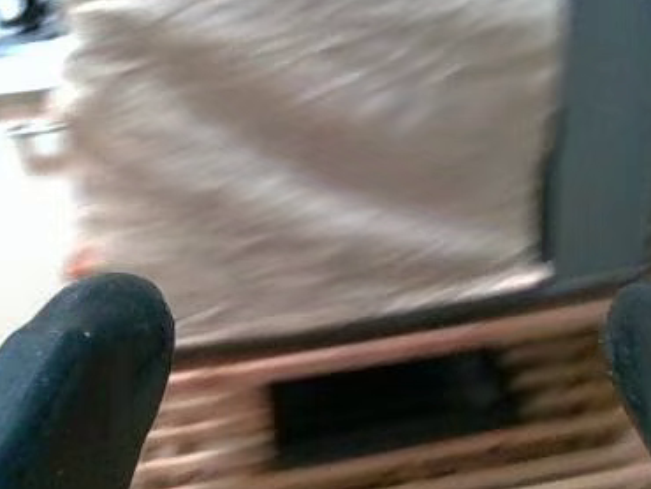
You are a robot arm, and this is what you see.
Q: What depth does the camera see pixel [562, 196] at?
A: About 557 mm.
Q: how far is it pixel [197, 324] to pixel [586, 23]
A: About 363 mm.
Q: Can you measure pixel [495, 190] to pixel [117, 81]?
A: About 284 mm.
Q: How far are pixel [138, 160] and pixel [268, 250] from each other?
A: About 114 mm.
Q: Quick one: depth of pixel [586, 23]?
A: About 504 mm.
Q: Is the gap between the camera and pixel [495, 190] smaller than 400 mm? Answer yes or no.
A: No.
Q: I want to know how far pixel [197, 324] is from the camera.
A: About 555 mm.
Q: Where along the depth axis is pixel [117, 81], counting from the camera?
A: About 483 mm.
